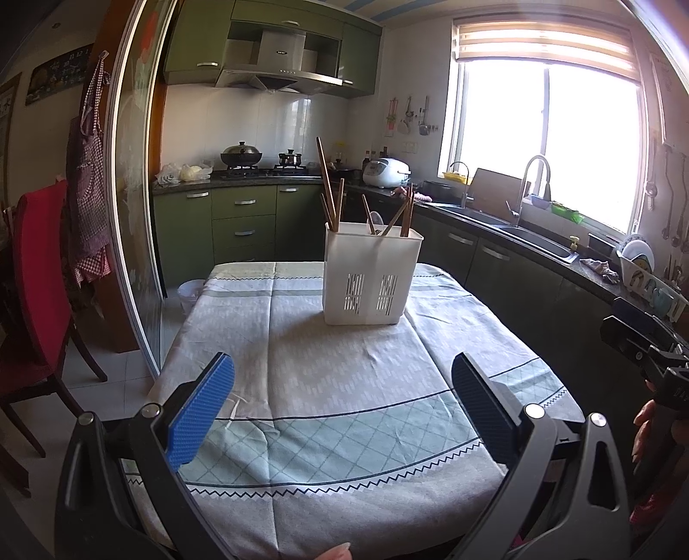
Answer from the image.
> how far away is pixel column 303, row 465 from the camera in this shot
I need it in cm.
21.4
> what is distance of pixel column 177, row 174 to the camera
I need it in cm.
148.9
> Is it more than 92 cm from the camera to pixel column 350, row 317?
No
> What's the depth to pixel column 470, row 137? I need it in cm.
152.6
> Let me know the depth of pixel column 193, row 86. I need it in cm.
143.7
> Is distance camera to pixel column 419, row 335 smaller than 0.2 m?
No
